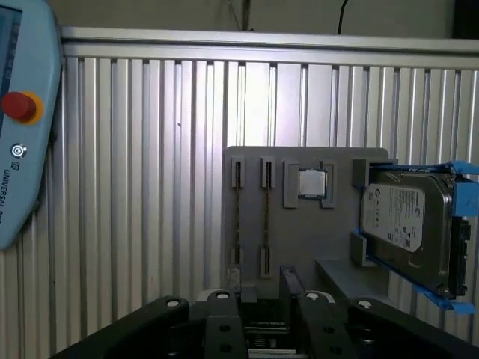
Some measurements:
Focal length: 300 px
To correct an aim that landed on the ram when the silver hard drive was the target, which way in the image should it move, right or left? right
If a curtain were drawn across the photo starting from the right edge, would the teach pendant be hidden before the centre is? no
If a loop walks image rows from top to bottom, which of the square processor chip at pixel [310, 182] or the teach pendant does it hit first? the teach pendant
If every pixel's x were replaced by width minus x, which side would the silver hard drive land on, left or right? left
Suppose the picture is mirrored top-to-bottom. Is the teach pendant then to the right or left of the ram? left
